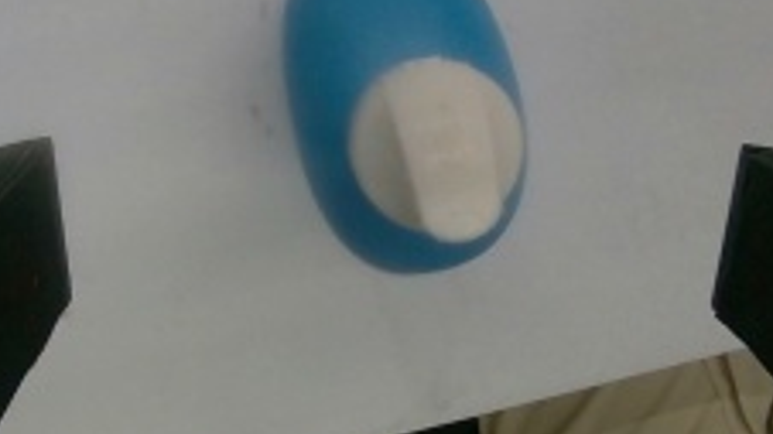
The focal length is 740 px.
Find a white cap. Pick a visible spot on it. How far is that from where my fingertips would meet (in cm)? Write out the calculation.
Where the fingertips would meet: pixel (382, 168), depth ≈ 11.2 cm
White cap: pixel (405, 100), depth ≈ 13.7 cm
Ahead = object depth - fingertip depth = 13.7 - 11.2 = 2.5 cm
Right of the fingertips ≈ 0.7 cm
Down from the fingertips ≈ -1.1 cm
Total distance = sqrt(ahead^2 + right^2 + down^2) = sqrt(2.5^2 + 0.7^2 + (-1.1)^2) = 2.8 cm
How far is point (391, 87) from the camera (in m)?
0.140
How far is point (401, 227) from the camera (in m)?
0.146
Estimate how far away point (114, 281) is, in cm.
33.0
